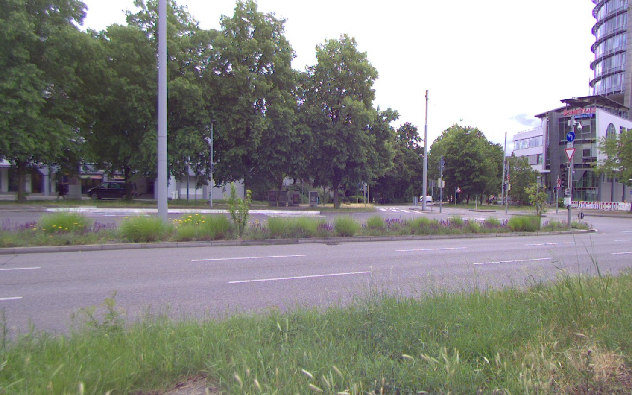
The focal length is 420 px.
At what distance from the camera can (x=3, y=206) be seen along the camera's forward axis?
22513 mm

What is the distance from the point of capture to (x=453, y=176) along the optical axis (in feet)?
205

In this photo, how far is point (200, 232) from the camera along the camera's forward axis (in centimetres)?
1378

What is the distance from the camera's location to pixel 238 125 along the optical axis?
33816mm

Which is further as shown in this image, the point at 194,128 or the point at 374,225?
the point at 194,128

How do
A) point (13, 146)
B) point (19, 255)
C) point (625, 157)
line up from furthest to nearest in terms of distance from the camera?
point (625, 157), point (13, 146), point (19, 255)

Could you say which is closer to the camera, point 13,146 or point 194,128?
point 13,146

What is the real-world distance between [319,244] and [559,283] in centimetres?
813

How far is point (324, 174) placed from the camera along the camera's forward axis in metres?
35.3

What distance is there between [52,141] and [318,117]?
1820cm

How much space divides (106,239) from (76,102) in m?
18.8

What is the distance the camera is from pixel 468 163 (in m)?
60.6

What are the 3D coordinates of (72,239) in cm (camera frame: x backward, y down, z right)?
(-1219, 115, -683)

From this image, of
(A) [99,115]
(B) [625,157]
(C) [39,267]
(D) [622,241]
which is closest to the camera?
(C) [39,267]

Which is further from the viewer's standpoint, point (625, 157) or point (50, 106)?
point (625, 157)

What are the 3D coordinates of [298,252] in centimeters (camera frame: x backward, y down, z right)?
(-1110, 140, -45)

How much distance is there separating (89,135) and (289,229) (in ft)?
68.5

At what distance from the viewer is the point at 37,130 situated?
2544 cm

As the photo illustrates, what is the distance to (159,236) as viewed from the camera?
44.5ft

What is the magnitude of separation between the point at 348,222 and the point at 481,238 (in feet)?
17.2

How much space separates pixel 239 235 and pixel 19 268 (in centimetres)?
683

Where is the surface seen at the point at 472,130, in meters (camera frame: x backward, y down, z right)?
(-61.44, -9.59, 23.32)

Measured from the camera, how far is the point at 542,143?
69288 millimetres
